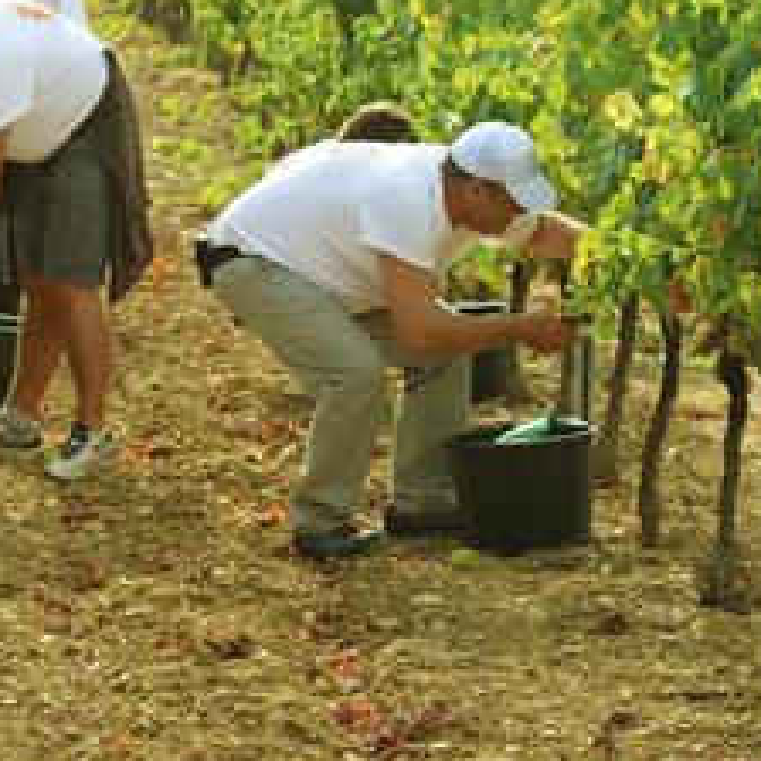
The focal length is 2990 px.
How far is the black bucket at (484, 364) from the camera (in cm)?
1029.7
